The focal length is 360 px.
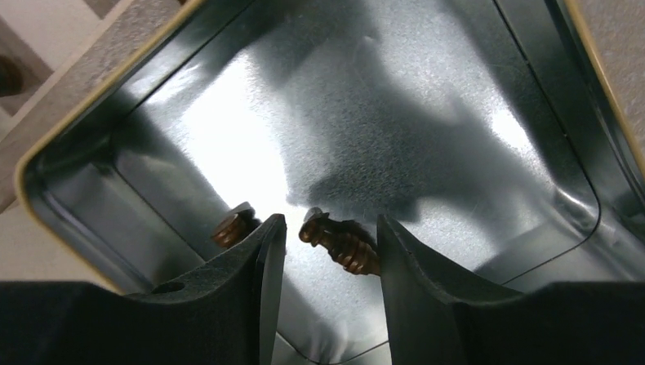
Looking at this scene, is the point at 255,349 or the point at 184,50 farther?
the point at 184,50

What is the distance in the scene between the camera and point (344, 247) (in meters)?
0.169

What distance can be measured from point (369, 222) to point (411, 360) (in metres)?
0.096

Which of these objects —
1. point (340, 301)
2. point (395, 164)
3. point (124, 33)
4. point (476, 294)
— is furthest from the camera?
point (340, 301)

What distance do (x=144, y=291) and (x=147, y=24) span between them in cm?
10.4

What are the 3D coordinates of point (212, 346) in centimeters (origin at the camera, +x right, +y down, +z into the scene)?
(-1.9, 2.8, 6.2)

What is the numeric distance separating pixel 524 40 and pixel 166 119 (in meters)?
0.158

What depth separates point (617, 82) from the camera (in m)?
0.147

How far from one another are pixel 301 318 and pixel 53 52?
0.553ft

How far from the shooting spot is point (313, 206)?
0.176 metres

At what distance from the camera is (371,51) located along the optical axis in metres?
0.147

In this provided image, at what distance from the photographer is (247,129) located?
165mm

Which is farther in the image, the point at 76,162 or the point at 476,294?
the point at 76,162

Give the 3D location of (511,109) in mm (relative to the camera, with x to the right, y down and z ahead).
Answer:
(82, -32, 150)

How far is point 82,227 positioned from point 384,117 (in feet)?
0.428

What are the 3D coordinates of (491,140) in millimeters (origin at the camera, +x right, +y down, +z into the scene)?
(76, -19, 156)

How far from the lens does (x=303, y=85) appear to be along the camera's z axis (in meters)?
0.155

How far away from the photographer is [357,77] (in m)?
0.152

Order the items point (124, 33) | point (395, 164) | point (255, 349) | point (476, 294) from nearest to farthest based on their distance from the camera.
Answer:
point (476, 294) → point (255, 349) → point (124, 33) → point (395, 164)

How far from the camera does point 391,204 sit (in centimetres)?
17.2

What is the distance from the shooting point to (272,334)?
0.385 ft

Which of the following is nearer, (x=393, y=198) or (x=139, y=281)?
(x=139, y=281)

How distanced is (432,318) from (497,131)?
11.7 centimetres
